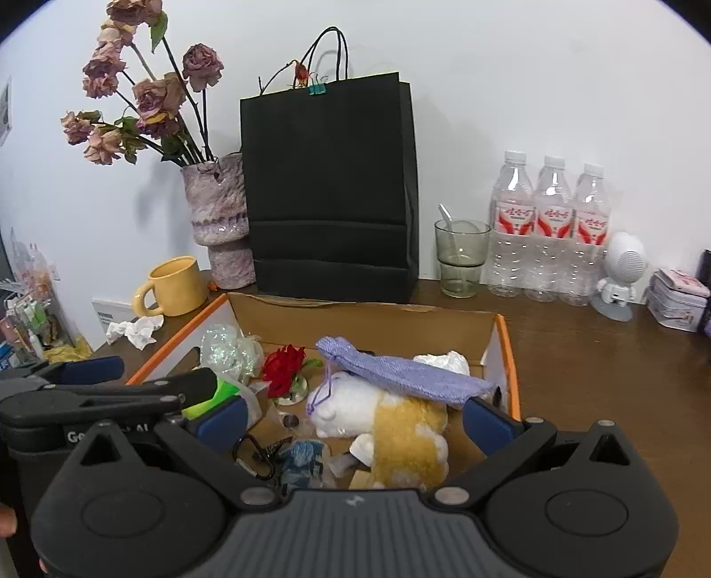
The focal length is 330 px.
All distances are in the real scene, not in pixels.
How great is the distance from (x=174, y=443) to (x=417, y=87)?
20.77 inches

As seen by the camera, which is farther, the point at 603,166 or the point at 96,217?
the point at 96,217

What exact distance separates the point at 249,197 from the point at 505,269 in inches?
16.16

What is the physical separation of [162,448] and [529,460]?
3.69 inches

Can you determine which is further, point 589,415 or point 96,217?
point 96,217

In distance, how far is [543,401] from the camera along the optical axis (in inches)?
11.82

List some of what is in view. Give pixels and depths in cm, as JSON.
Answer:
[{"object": "white cap", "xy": [361, 444], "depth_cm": 25.8}, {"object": "lilac pouch", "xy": [399, 373], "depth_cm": 25.9}, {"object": "black carabiner", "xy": [252, 454], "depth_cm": 27.1}, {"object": "red flower", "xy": [285, 368], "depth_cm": 31.3}, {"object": "orange-rimmed cardboard box", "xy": [506, 337], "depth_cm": 27.9}]

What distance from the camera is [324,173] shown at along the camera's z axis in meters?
0.42

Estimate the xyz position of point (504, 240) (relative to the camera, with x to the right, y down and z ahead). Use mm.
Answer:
(216, -119, 443)

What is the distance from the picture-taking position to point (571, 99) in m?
0.33

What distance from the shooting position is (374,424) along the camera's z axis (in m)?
0.25

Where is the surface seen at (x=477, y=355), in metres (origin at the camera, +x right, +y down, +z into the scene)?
(0.133, 0.039, 0.348)

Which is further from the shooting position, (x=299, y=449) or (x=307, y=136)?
(x=307, y=136)

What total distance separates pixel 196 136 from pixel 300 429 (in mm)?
541

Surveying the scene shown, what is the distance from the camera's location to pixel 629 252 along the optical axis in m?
0.36

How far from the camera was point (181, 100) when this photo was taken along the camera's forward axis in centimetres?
35.3

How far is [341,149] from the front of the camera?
39.2 cm

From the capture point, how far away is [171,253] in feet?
2.42
